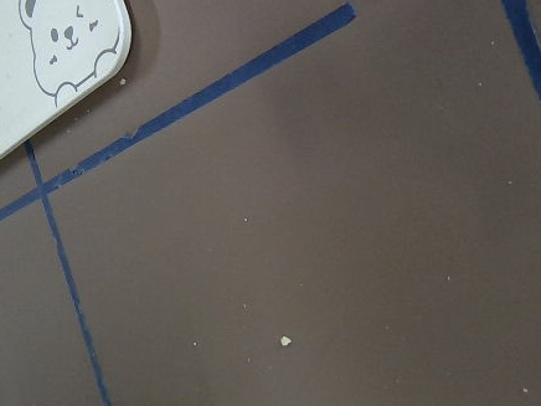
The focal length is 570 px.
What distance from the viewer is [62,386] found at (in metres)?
0.520

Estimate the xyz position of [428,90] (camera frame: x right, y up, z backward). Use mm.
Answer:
(76, 55, -274)

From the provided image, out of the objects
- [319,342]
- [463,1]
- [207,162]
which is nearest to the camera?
[463,1]

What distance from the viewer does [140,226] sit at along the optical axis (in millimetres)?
419

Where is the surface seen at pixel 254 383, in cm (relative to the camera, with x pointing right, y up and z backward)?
(-1.0, -11.5, -37.8)

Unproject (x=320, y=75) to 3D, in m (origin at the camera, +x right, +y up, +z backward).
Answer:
(0.027, 0.069, -0.308)

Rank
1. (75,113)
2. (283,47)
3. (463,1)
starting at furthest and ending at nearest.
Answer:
(75,113) → (283,47) → (463,1)

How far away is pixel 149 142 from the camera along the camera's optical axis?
0.399m

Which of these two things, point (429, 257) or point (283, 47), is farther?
point (283, 47)

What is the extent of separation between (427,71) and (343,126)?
54 millimetres

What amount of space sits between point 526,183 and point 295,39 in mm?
142

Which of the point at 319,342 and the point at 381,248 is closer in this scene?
the point at 381,248

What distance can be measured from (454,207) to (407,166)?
30 mm

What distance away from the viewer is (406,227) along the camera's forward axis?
0.966 feet

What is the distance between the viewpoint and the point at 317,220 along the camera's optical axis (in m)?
0.327

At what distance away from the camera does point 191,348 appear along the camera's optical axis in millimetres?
409

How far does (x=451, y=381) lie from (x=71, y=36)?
349 millimetres

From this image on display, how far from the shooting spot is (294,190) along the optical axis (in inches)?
13.06

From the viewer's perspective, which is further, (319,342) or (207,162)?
(207,162)

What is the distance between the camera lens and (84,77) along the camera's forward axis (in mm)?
424

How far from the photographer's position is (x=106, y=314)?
46.4 centimetres

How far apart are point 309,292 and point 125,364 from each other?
196mm

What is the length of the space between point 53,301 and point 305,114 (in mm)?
310
